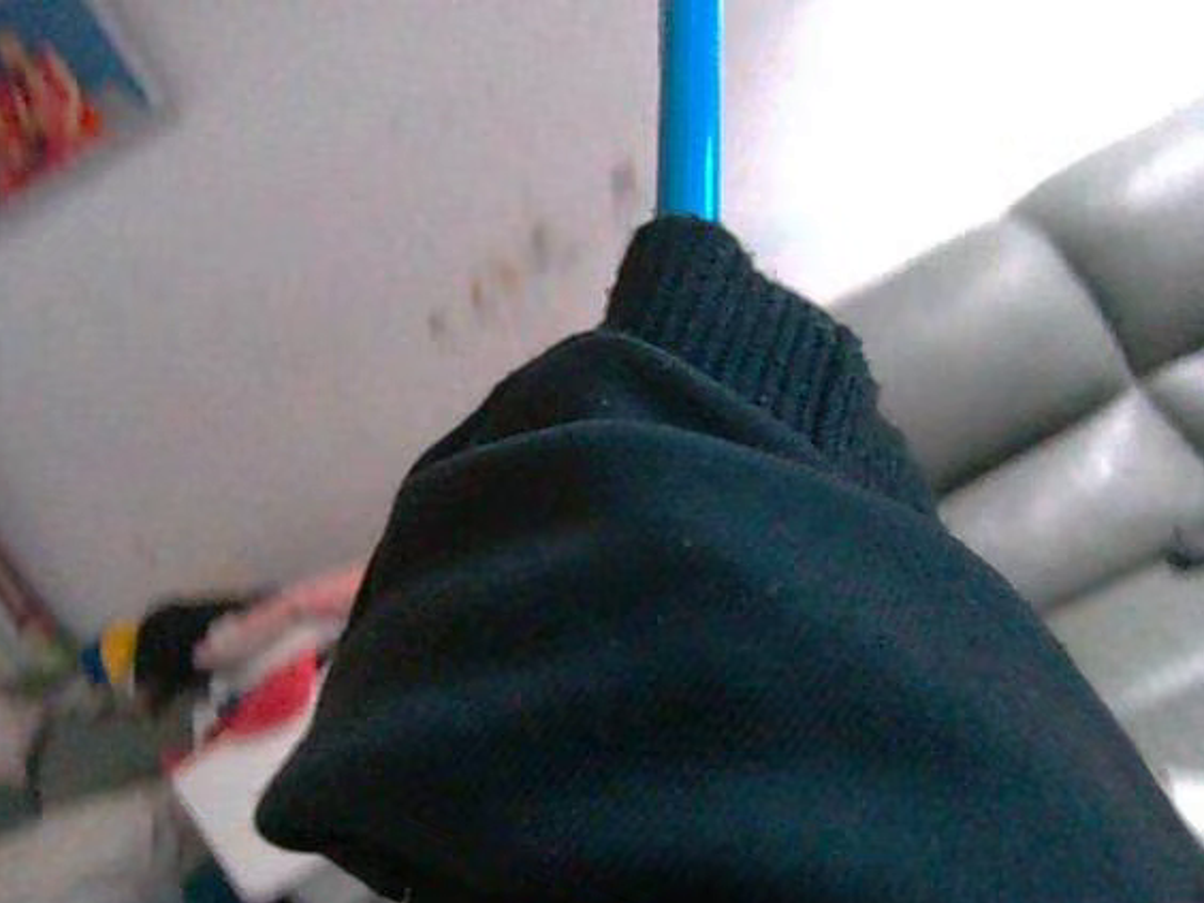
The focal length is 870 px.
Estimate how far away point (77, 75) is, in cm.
117.4
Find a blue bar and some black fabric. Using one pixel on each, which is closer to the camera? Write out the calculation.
Blue bar: at (677, 197), depth ≈ 10.5 cm
Black fabric: at (677, 677), depth ≈ 6.1 cm
Compare the depths: 6.1 < 10.5
Closer: black fabric
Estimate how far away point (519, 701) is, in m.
0.064
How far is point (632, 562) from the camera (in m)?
0.064
